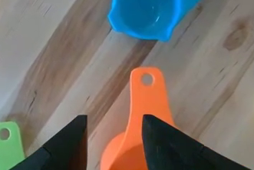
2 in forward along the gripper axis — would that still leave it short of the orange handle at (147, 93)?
Yep.
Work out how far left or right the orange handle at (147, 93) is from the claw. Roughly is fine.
My estimate is 3 cm to the right.
